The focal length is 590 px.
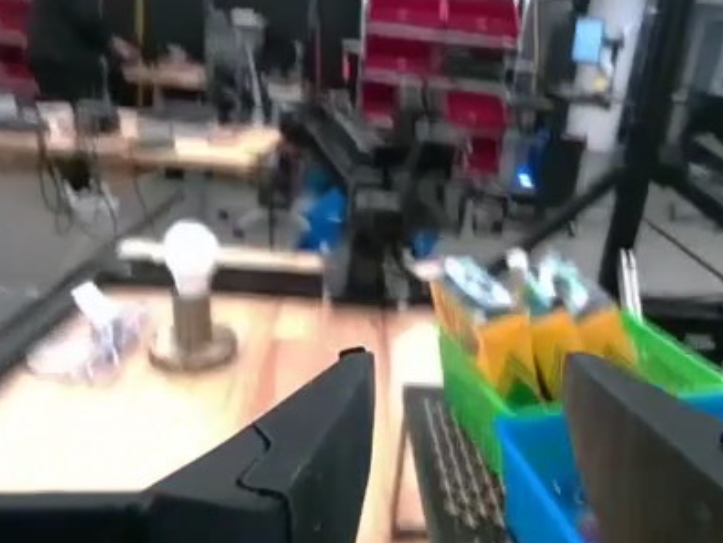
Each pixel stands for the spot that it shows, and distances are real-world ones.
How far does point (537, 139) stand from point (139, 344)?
12.437ft

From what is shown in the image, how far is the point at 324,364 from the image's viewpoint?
69.9cm

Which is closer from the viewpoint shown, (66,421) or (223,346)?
(66,421)

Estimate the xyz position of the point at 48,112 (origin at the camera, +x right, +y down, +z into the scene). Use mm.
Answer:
(-1171, -598, 2345)

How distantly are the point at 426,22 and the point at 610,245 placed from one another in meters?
3.596

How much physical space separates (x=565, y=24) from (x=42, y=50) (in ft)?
10.528

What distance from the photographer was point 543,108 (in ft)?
13.035

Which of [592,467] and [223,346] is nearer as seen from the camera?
[592,467]

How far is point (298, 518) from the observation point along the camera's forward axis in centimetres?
6.3

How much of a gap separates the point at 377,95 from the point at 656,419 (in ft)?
13.842

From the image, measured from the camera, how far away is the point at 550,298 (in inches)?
12.65

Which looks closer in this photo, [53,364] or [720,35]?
[53,364]

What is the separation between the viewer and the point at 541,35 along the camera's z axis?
13.096 ft

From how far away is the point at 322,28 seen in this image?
407.5cm

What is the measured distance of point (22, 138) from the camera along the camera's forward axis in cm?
202.9

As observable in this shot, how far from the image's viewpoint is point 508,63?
401.2 cm

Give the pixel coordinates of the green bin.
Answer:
(652, 357)

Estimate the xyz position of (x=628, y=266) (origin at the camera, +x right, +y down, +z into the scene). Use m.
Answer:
(0.381, -0.008, 0.808)
